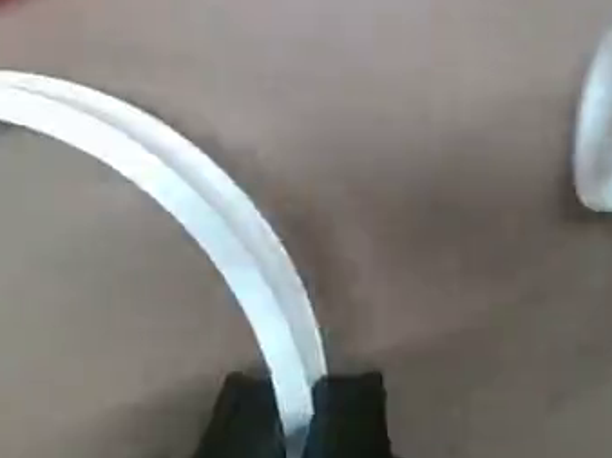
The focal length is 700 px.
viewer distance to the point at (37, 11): 18.3 cm.
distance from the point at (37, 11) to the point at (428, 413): 15.0 cm.
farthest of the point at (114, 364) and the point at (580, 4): The point at (114, 364).
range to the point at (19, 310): 20.1 cm.
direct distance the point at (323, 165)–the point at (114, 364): 8.1 cm.
